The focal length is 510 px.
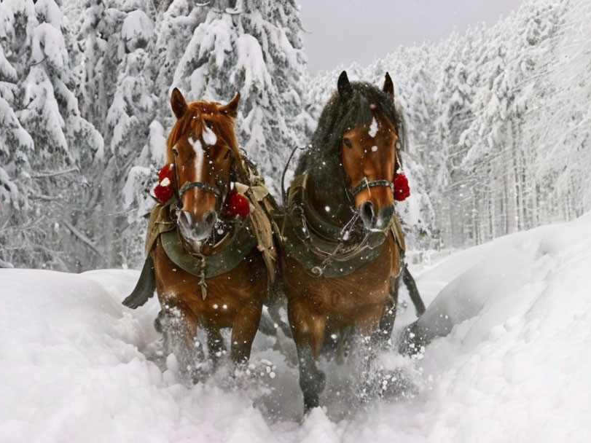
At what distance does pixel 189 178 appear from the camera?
3478mm

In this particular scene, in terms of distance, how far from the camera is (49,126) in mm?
12175

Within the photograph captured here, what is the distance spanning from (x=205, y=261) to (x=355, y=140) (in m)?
1.41

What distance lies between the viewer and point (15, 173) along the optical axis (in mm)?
11205

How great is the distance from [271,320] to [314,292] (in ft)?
6.40

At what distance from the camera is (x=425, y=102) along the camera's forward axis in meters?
32.9

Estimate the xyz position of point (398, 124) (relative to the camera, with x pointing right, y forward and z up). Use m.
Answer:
(0.78, 3.81, 0.73)

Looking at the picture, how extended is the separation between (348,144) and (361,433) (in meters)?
1.98

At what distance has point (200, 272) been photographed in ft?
12.4

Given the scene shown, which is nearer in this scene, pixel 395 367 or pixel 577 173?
pixel 395 367

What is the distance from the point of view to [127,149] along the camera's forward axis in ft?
51.2

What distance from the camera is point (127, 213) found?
14800mm

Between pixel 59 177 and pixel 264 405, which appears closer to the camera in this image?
pixel 264 405

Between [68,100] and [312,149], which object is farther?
[68,100]

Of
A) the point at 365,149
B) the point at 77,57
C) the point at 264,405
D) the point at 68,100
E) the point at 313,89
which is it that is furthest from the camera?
the point at 313,89

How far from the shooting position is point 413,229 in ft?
39.9

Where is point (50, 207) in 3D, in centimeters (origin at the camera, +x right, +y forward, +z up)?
(-767, 1609, 45)

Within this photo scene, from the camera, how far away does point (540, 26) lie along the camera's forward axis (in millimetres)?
26600

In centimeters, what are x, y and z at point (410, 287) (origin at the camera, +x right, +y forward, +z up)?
(125, 549, -72)

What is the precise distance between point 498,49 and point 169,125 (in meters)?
24.0

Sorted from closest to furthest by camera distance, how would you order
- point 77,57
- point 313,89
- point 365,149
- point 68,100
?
point 365,149, point 68,100, point 77,57, point 313,89

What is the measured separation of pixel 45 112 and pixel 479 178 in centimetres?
2866

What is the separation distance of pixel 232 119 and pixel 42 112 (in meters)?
10.2
